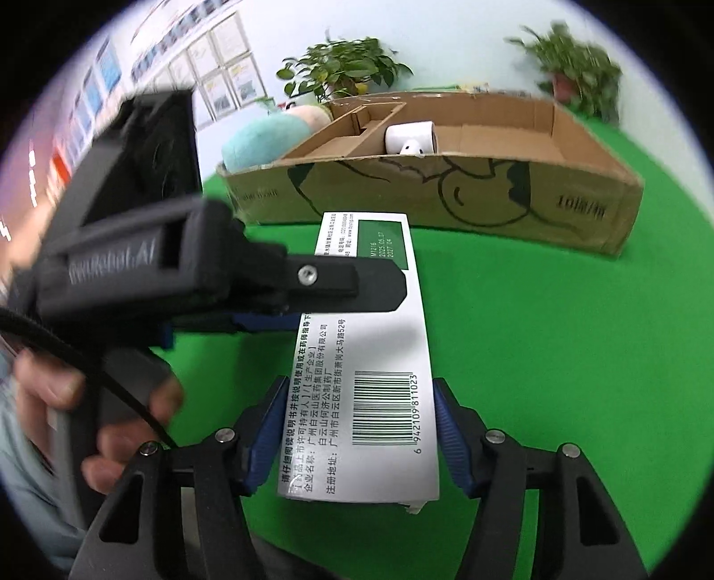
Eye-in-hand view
nearer the camera, the point at (469, 206) or the point at (571, 362): the point at (571, 362)
extra depth of the point at (484, 109) over the point at (389, 283): 26.1 cm
Euclidean distance the point at (571, 362) to the point at (350, 324): 14.0 cm
the point at (189, 392) observed depth: 18.5 cm
the point at (350, 324)/the point at (192, 336) farther from lens: the point at (192, 336)
